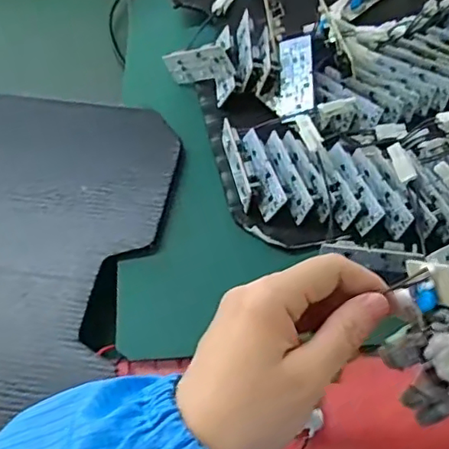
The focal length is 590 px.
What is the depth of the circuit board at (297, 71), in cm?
42.8
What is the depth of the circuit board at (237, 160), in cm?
40.5
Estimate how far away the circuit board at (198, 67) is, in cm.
44.4
